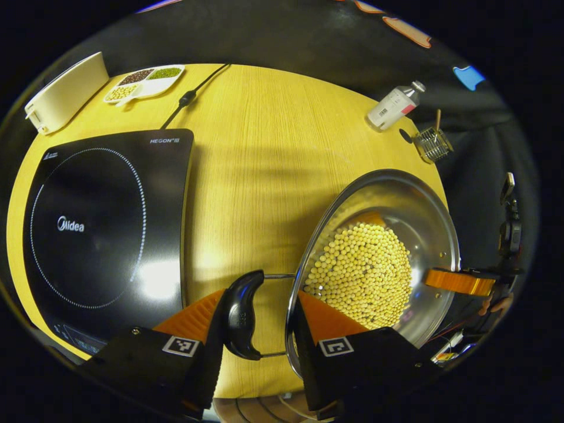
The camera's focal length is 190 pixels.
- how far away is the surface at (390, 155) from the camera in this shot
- 34.1 centimeters
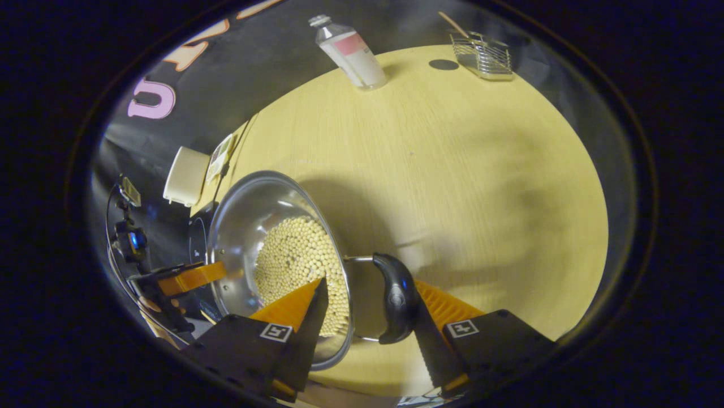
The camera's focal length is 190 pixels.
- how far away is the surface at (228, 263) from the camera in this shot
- 24.0 centimeters
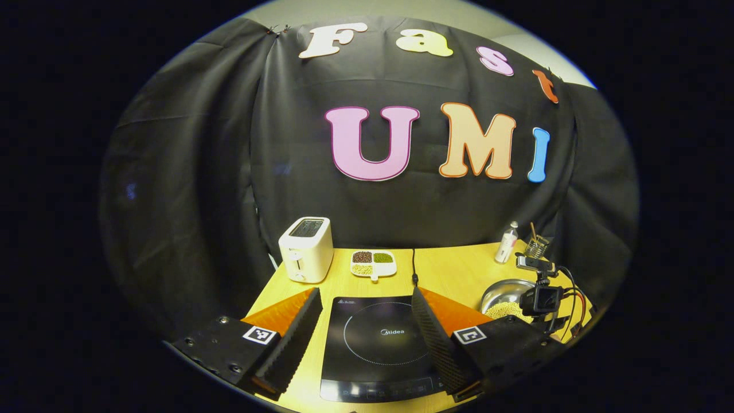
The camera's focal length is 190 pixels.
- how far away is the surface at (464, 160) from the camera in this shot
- 54.8 centimeters
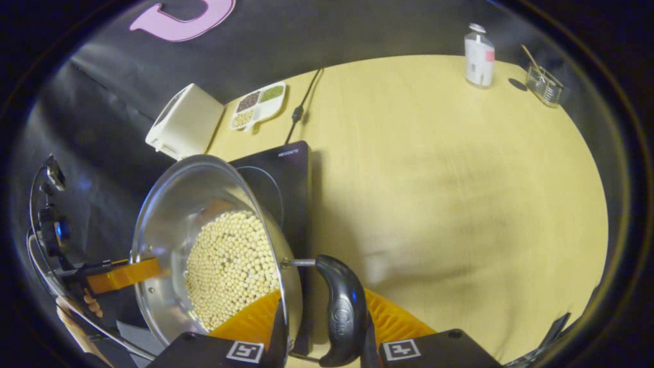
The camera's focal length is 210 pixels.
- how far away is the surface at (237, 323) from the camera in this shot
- 7.4 centimeters
